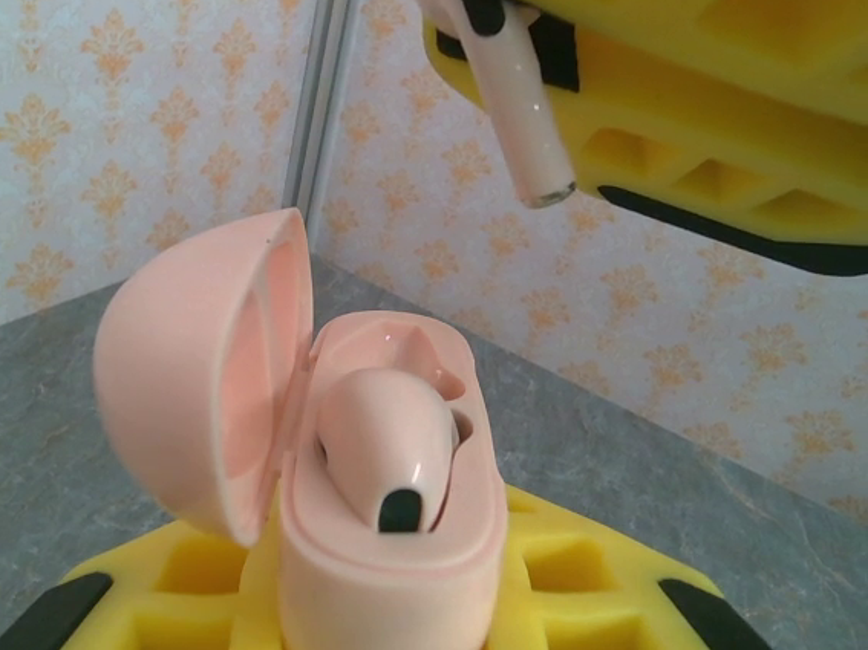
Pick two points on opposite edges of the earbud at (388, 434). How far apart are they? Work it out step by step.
Physical size ≈ 1.5 cm
Endpoints: (388, 369), (388, 531)
Size in the image = 531 − 369 = 162 px
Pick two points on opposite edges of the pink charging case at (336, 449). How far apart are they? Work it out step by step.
Physical size ≈ 4.8 cm
Endpoints: (161, 254), (489, 620)
Size in the image = √((489 − 161)² + (620 − 254)²) = 491 px
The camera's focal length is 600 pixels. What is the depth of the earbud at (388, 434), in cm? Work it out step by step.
Depth = focal length × physical size / size in the image = 600 × 1.5 / 162 = 5.6 cm
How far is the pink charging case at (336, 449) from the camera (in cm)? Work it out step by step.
Depth = focal length × physical size / size in the image = 600 × 4.8 / 491 = 5.9 cm
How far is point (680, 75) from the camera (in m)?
0.07
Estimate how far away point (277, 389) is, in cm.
7.6
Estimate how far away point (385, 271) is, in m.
0.77
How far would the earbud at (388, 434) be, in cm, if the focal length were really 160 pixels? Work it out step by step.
Depth = focal length × physical size / size in the image = 160 × 1.5 / 162 = 1.5 cm
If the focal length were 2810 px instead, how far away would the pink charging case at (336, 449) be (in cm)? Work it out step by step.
Depth = focal length × physical size / size in the image = 2810 × 4.8 / 491 = 27.5 cm
